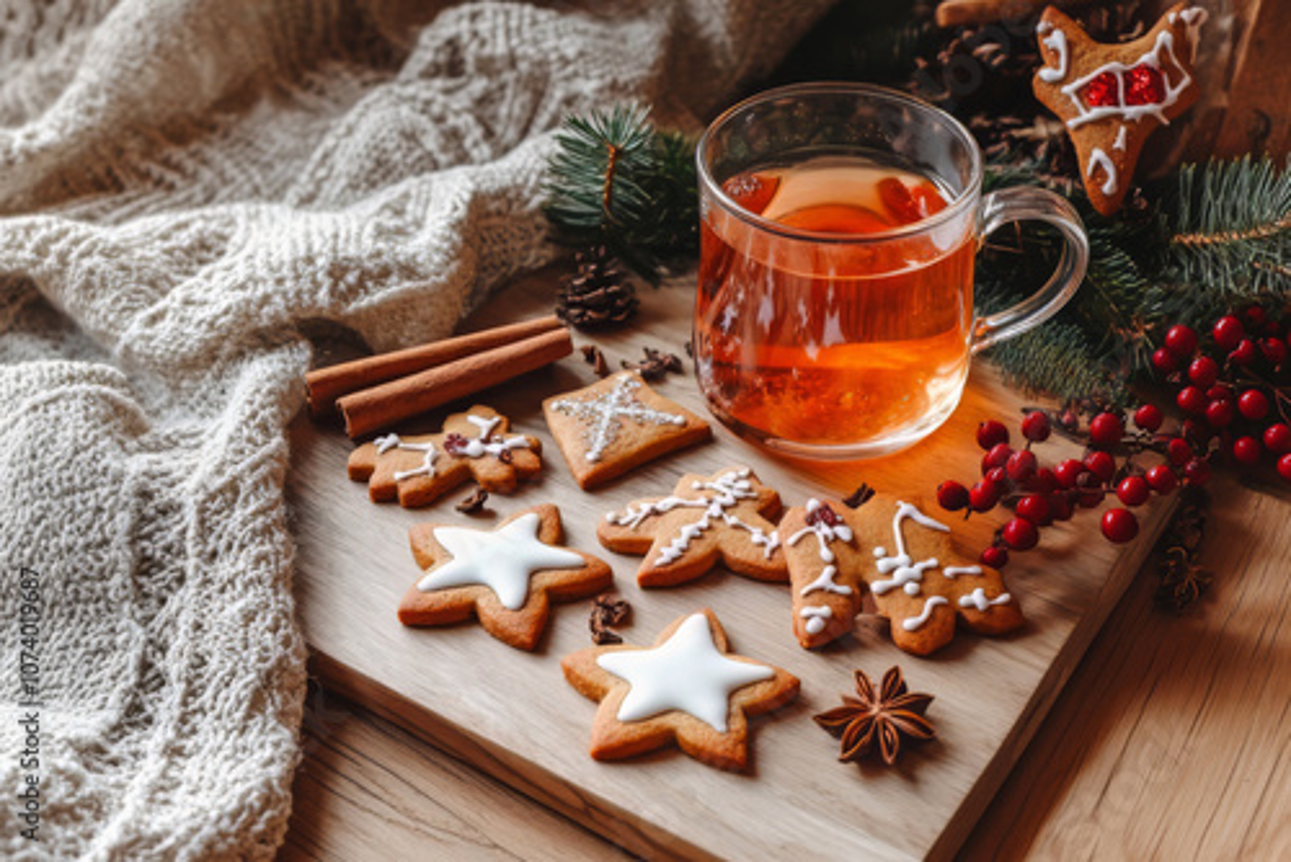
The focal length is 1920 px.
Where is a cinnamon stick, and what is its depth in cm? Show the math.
Position in the image: (411, 362)
Edges: (311, 390), (559, 321)
Span in the image = sqrt((559 - 311)^2 + (390 - 321)^2) = 257 px
True span ≈ 7.7 cm
Distance = focal length * true span / span in the image = 1920 * 7.7 / 257 = 57.5 cm
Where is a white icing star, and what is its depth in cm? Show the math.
Position in the image: (682, 677)
Edges: (602, 667), (773, 674)
Span in the image = sqrt((773 - 602)^2 + (674 - 667)^2) = 171 px
True span ≈ 4.4 cm
Distance = focal length * true span / span in the image = 1920 * 4.4 / 171 = 49.4 cm
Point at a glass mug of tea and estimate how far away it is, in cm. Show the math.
Position in the image: (850, 269)
Edges: (809, 455), (892, 94)
Span in the image = sqrt((892 - 809)^2 + (455 - 94)^2) = 370 px
True span ≈ 10.4 cm
Distance = focal length * true span / span in the image = 1920 * 10.4 / 370 = 54.0 cm
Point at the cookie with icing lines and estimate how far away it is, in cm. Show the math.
Position in the image: (889, 576)
Edges: (783, 543), (1021, 612)
Span in the image = sqrt((1021 - 783)^2 + (612 - 543)^2) = 248 px
True span ≈ 6.6 cm
Distance = focal length * true span / span in the image = 1920 * 6.6 / 248 = 51.1 cm
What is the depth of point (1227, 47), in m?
0.559
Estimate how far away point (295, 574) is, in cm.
53.0
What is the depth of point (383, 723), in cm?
51.1
